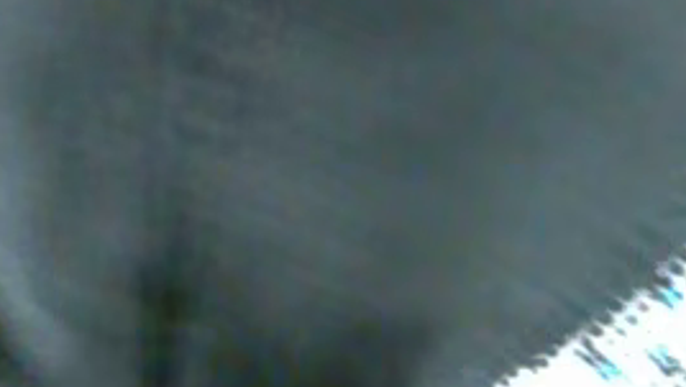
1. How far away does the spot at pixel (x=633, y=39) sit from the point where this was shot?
Approximately 0.087 metres
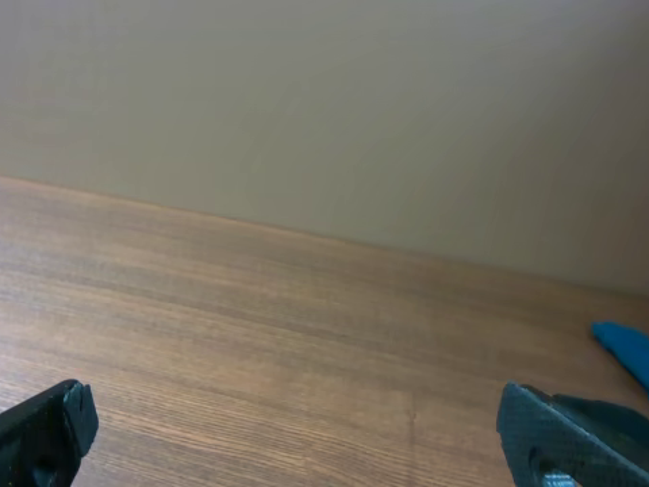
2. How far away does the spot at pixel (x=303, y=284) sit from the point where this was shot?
Approximately 0.509 metres
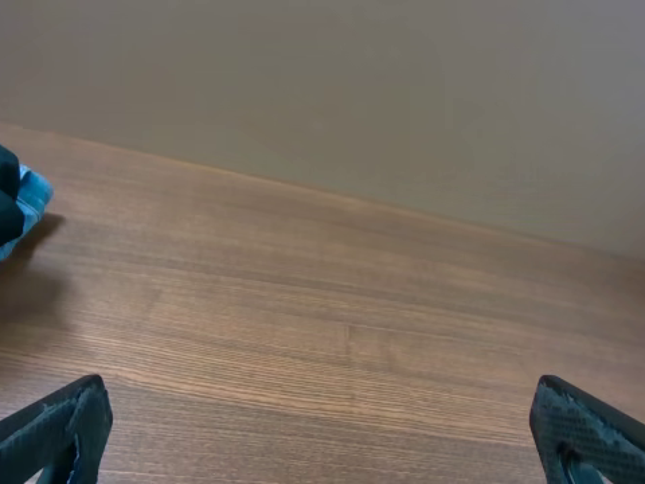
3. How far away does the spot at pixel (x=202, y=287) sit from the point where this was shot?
Approximately 0.383 metres
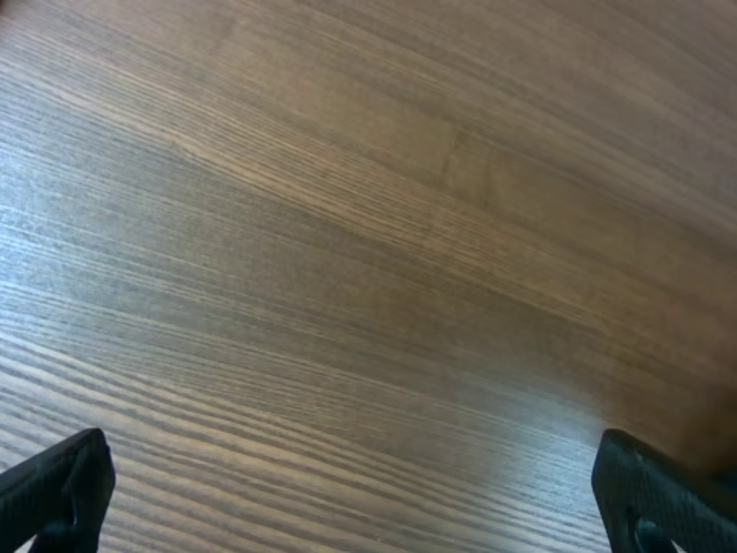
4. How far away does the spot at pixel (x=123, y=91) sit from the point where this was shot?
Approximately 0.277 metres
